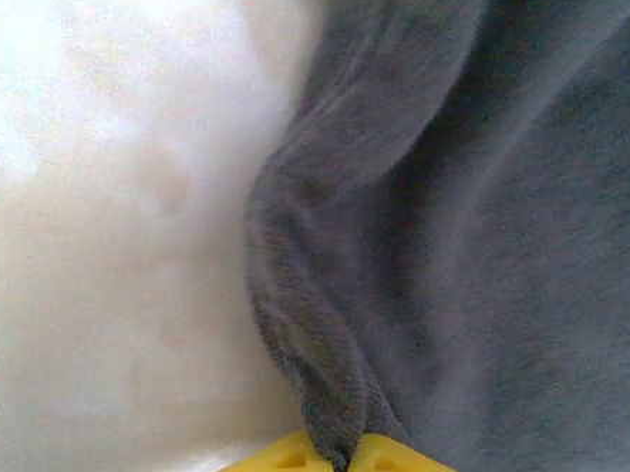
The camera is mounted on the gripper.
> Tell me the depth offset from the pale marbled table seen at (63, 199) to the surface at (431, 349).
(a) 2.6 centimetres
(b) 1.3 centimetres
a
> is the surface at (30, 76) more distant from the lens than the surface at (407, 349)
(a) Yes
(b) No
b
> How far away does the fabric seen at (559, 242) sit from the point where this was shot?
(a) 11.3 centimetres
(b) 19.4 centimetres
a
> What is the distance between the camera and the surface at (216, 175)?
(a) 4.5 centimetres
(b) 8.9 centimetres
b
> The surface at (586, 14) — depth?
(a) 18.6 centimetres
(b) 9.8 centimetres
b
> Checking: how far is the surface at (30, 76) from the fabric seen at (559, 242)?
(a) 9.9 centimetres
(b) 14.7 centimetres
a
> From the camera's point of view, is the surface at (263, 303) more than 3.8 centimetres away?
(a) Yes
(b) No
a
